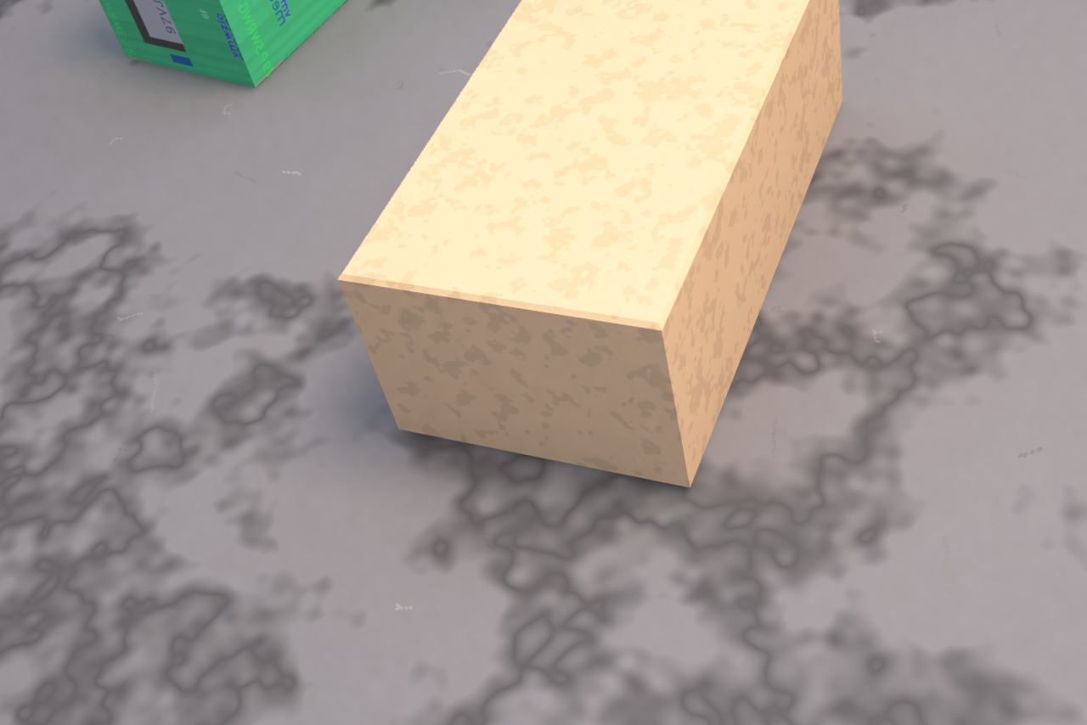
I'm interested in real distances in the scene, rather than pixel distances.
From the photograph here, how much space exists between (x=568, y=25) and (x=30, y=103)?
0.172 m

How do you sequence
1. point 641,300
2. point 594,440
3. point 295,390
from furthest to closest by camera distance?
point 295,390 → point 594,440 → point 641,300

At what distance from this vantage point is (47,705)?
23.8 centimetres

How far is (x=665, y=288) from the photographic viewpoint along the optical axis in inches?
8.59

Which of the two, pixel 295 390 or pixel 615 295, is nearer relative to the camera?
pixel 615 295

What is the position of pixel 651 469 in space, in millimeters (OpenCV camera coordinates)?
(19, 19, 243)

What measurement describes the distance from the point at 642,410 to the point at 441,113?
0.424ft

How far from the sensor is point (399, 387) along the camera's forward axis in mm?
254

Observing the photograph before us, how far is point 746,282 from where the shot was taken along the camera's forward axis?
0.837 feet

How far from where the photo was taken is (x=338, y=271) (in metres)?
0.300

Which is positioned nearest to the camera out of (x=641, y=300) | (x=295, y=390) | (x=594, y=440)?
(x=641, y=300)

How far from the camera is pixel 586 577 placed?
23.5 centimetres

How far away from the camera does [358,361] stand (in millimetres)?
280

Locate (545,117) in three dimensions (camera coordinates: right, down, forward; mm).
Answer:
(0, -45, 254)

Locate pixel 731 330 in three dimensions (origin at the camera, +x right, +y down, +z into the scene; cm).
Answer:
(3.4, -0.6, 25.1)

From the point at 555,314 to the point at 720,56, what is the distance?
6.9 cm

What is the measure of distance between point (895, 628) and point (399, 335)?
9.6cm

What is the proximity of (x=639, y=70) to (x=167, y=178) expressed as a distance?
0.134m

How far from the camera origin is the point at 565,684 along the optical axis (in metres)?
0.221

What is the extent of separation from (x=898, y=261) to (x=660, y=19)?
66 mm

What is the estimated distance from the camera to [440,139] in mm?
256

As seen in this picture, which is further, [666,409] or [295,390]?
[295,390]
